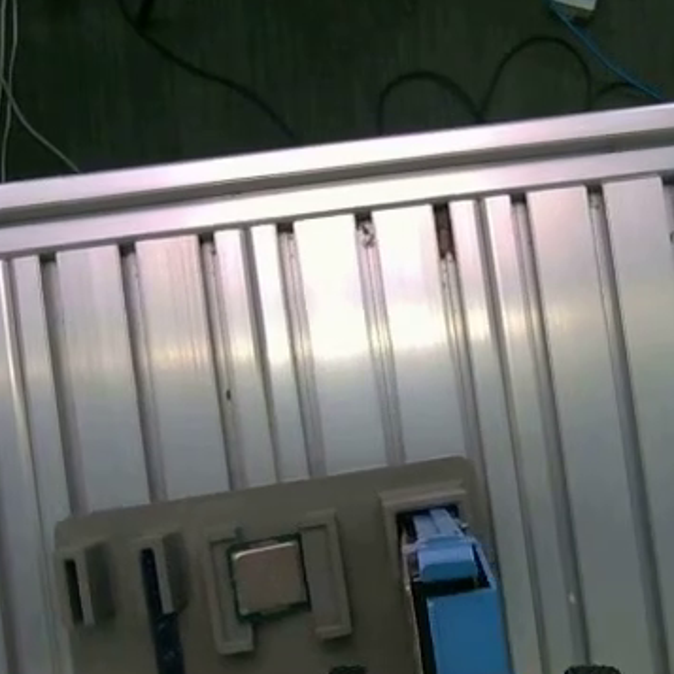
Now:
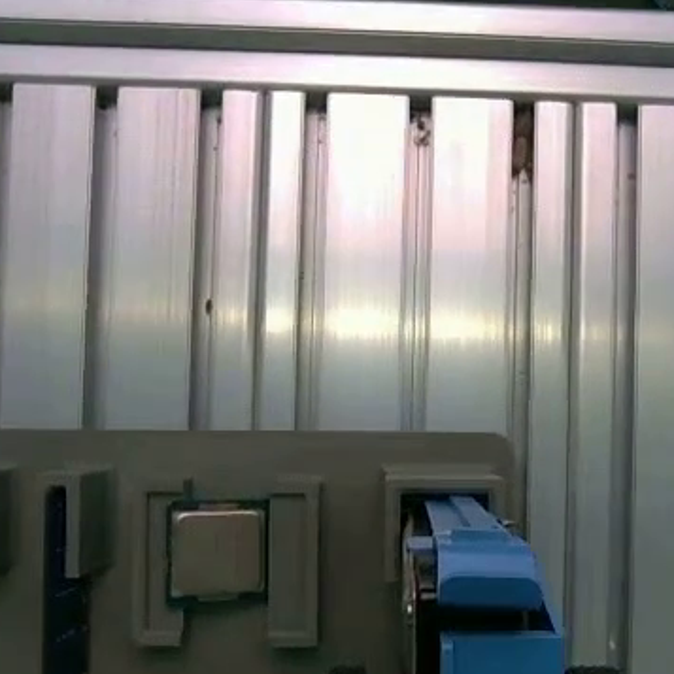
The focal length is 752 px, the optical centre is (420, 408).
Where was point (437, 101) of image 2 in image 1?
[374, 213]
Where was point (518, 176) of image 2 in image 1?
[445, 258]
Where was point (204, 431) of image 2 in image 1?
[242, 489]
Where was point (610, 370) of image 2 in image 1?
[537, 395]
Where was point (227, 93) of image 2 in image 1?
[217, 233]
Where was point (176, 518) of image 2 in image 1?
[234, 557]
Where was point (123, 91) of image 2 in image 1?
[139, 244]
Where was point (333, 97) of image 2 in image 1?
[297, 223]
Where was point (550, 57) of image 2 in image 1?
[455, 165]
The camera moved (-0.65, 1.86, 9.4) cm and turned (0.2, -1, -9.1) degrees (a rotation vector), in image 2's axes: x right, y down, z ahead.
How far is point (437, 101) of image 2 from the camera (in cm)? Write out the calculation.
Same point in image 1: (374, 213)
Lens distortion: small
Corrected for the turn = (374, 213) rotated by (-0.2, 1, 9.1) degrees = (418, 212)
Shift in y = 212 - 101 = 111 px
Pixels from centre = 212 - 408 = -196 px
Depth = (focal length * move down - pixels from centre * move ahead) / shift = (752 * 1.86 - (-196) * 9.4) / 111 = (1398.72 - (-1842.4)) / 111 = 3241.12 / 111 = 29.2 cm
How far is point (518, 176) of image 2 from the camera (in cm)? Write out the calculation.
Same point in image 1: (445, 258)
Lens distortion: small
Corrected for the turn = (445, 258) rotated by (-0.2, 1, 9.1) degrees = (481, 267)
Shift in y = 267 - 176 = 91 px
Pixels from centre = 267 - 408 = -141 px
Depth = (focal length * move down - pixels from centre * move ahead) / shift = (752 * 1.86 - (-141) * 9.4) / 91 = (1398.72 - (-1325.4)) / 91 = 2724.12 / 91 = 29.9 cm
